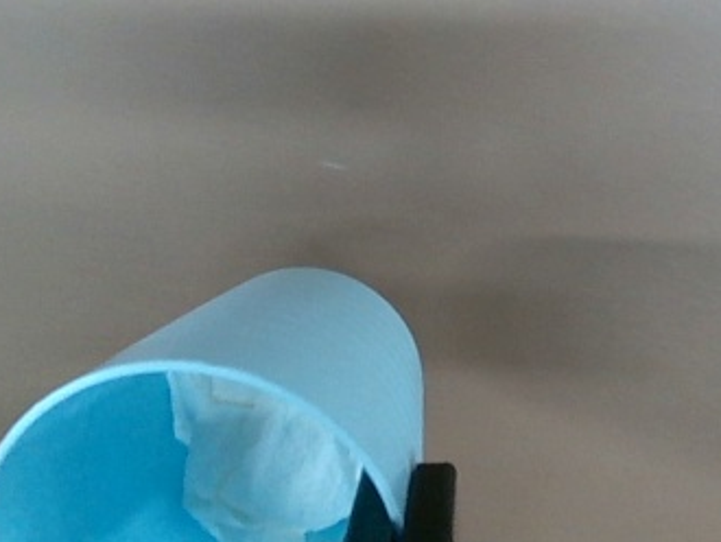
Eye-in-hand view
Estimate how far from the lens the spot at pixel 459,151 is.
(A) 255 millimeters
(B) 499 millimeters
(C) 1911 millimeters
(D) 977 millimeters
(A) 255 millimeters

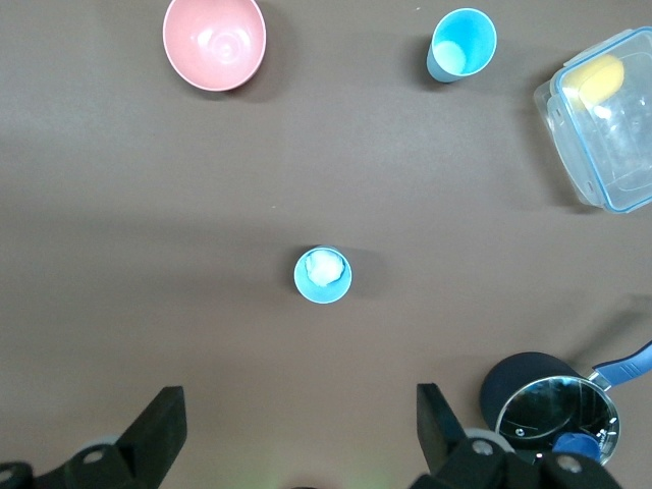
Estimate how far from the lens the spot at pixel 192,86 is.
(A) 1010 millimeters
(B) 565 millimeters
(B) 565 millimeters

